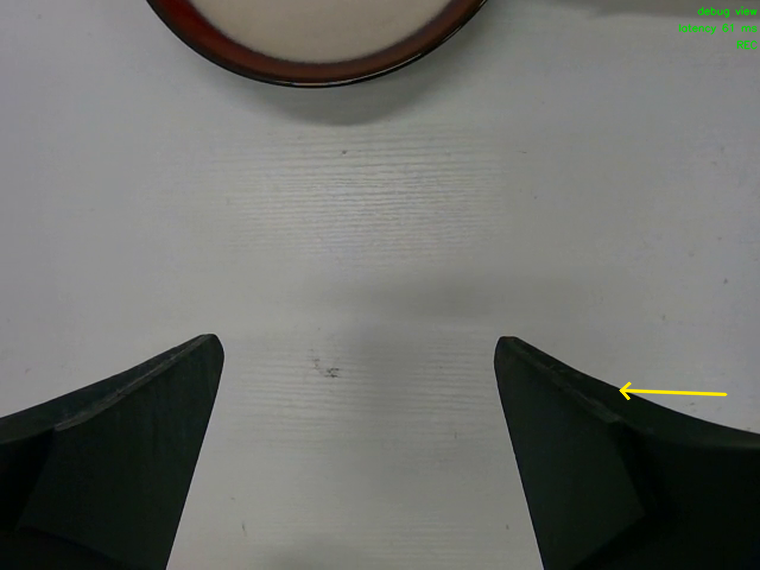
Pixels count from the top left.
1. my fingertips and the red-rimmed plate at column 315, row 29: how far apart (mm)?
186
